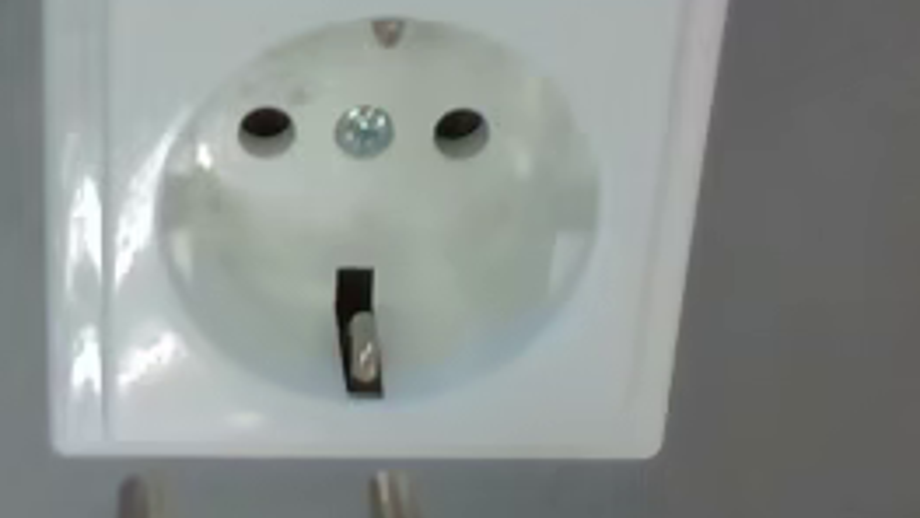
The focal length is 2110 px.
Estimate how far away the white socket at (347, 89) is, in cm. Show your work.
Physical span ~ 5.9 cm
Edge pixels: (48, 86), (709, 93)
Span in the image = sqrt((709 - 48)**2 + (93 - 86)**2) = 661 px
Depth = focal length * physical span / span in the image = 2110 * 5.9 / 661 = 18.8 cm
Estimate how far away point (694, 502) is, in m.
0.272
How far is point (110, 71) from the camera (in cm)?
18.5
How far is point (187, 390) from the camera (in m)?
0.200
